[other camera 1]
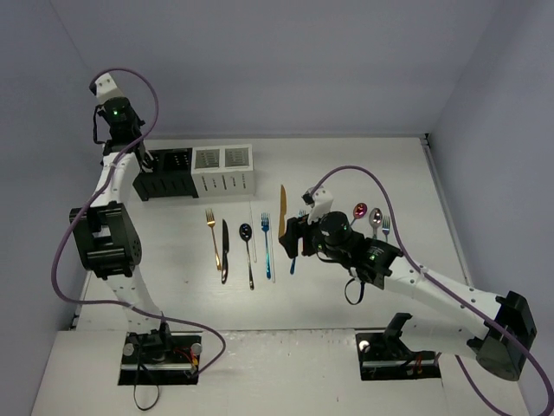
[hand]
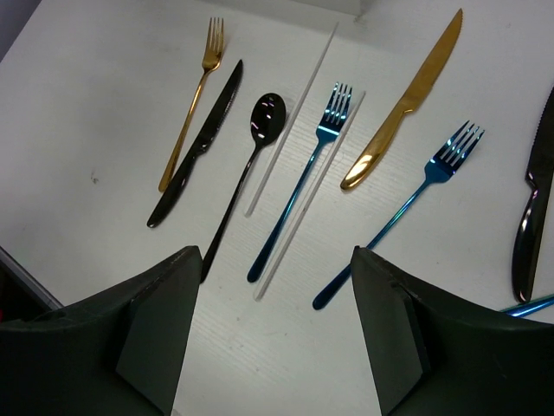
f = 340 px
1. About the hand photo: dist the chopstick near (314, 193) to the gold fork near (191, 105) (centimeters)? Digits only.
17.9
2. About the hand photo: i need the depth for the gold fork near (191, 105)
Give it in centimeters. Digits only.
39.3
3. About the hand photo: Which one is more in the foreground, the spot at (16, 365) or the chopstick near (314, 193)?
spot at (16, 365)
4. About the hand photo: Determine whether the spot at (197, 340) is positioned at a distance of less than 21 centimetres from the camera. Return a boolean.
False
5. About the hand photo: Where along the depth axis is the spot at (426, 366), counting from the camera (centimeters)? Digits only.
7.3
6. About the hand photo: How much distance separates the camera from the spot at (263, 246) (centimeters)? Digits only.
33.7
